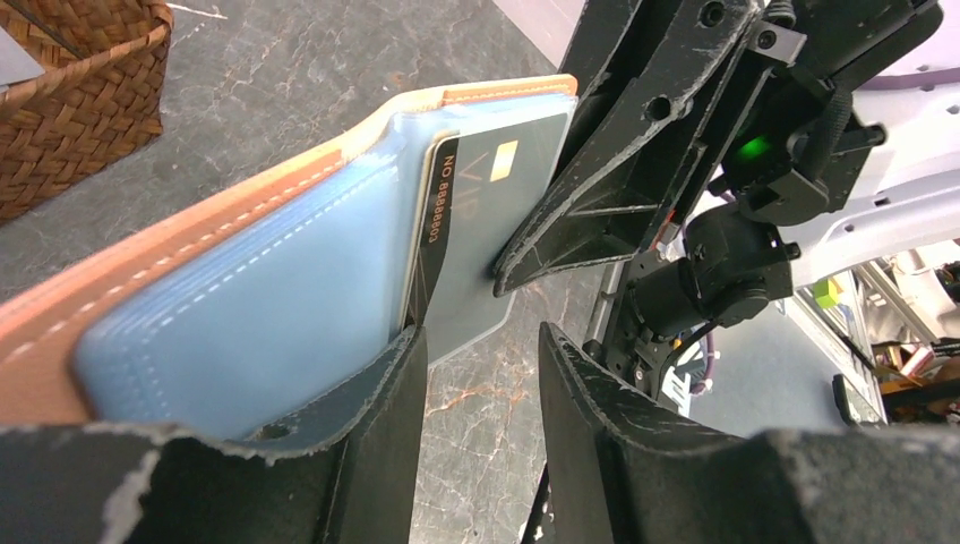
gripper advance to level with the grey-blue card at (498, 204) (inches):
1.0
